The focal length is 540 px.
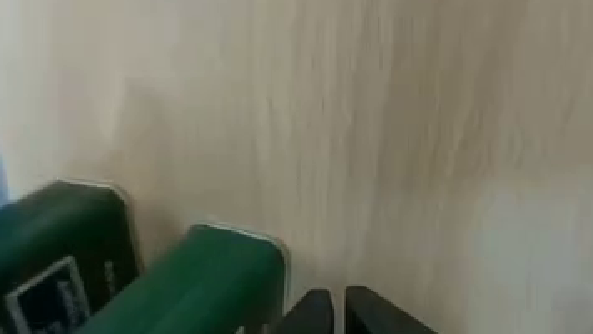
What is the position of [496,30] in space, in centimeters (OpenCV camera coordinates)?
(3.9, -2.6, 10.9)

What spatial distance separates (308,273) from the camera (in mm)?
147

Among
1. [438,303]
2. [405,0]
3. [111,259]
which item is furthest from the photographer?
[111,259]

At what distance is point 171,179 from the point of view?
153 millimetres

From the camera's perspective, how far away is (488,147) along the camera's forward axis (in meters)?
0.117

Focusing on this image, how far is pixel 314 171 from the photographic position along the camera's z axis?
13.5cm

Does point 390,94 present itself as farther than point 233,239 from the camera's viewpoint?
No

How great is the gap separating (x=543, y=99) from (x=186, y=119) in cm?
8.5

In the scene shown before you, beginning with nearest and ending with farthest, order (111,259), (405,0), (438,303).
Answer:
(405,0)
(438,303)
(111,259)

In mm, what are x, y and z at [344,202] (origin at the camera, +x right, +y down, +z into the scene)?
(12, 9, 135)

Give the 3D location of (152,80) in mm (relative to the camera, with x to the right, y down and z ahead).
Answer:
(-38, -22, 143)

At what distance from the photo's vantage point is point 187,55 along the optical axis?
0.448 feet

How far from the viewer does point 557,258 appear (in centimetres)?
12.0

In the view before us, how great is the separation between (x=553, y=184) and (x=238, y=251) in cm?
7.7

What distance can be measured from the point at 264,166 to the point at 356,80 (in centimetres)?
3.3

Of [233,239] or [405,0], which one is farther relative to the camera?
[233,239]

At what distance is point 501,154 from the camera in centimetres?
11.7

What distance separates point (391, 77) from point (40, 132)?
110 mm

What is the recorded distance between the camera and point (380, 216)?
133 mm

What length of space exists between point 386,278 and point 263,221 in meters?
0.036

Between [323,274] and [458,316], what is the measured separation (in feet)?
0.120

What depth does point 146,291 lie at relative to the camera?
0.124 meters
